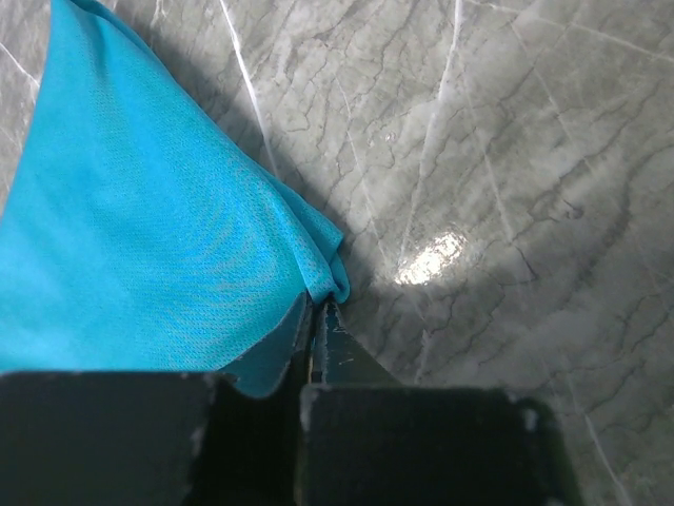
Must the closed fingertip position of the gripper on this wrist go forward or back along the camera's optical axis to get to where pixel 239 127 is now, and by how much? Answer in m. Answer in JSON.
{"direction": "forward", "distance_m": 0.021}

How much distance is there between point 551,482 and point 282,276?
11.9cm

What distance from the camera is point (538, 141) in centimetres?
11.6

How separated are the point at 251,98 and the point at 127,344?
117 mm

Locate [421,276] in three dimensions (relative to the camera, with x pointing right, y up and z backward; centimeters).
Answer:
(2.8, -0.7, -13.6)

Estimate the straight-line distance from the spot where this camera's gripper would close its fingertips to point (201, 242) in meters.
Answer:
0.051

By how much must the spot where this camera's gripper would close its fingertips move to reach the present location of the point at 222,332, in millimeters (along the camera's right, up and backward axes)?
(-36, -11, -4)

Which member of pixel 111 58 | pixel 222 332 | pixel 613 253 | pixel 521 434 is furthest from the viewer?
pixel 111 58

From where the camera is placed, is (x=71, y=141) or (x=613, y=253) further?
(x=71, y=141)

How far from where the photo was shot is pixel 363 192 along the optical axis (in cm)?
14.5

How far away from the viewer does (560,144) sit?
11.4 cm

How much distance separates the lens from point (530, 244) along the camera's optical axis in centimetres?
11.9

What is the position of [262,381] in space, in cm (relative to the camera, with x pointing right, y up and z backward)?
(-1.3, -2.3, -7.4)

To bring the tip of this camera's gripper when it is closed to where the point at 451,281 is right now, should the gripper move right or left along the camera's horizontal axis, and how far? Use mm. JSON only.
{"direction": "right", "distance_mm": 43}

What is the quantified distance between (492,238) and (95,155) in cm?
17.0

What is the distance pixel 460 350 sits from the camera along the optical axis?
13.1cm

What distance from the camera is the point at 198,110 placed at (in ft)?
0.525

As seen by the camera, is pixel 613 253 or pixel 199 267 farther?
pixel 199 267

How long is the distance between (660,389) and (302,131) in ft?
0.446

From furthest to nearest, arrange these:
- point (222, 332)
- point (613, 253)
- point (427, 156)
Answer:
point (222, 332)
point (427, 156)
point (613, 253)

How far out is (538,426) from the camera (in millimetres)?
32

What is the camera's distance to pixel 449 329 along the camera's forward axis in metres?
0.133

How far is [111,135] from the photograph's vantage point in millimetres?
176

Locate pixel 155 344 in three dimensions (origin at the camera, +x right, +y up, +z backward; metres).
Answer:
(-0.074, -0.036, -0.168)

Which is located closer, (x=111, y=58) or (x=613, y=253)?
(x=613, y=253)

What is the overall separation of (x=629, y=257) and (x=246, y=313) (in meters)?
0.119
